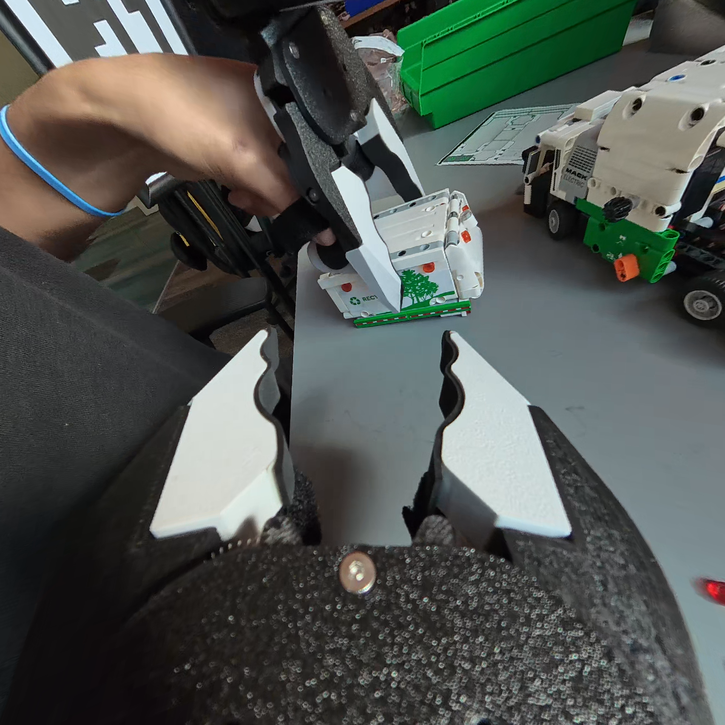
* **foreground pick, the surface at (658, 31) vs the surface at (106, 206):** The surface at (106, 206).
* **foreground pick, the surface at (723, 93) vs the surface at (138, 17):** The surface at (723, 93).
* **foreground pick, the surface at (643, 355) vs the surface at (46, 207):** The surface at (643, 355).
* **depth to the surface at (650, 247):** 7.1 inches.
* **line length the surface at (723, 93) to the surface at (643, 355):** 4.9 inches.
* **real distance the surface at (46, 207) to the surface at (650, 247):** 15.2 inches.
